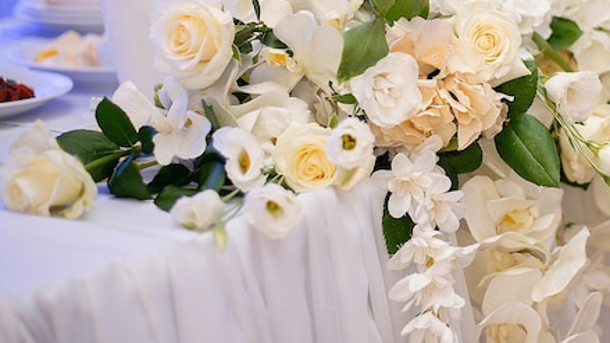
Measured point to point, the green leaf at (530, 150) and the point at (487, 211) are 0.058m apart.
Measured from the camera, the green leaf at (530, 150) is 1.208m away.
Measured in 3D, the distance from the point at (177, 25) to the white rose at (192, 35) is 0.014m.
